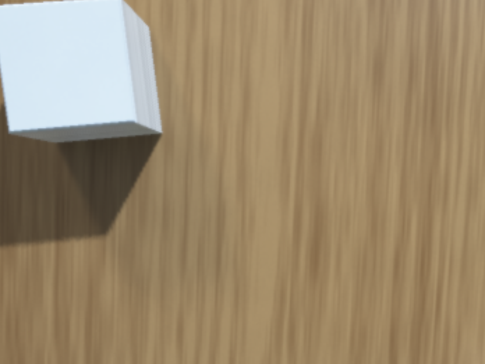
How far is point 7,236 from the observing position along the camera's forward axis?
0.194 metres

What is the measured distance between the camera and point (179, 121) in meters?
0.190

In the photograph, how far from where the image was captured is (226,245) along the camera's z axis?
0.188m

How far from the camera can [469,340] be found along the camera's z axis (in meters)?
0.181

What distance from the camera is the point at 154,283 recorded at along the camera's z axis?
19.0cm

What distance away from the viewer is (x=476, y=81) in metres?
0.182
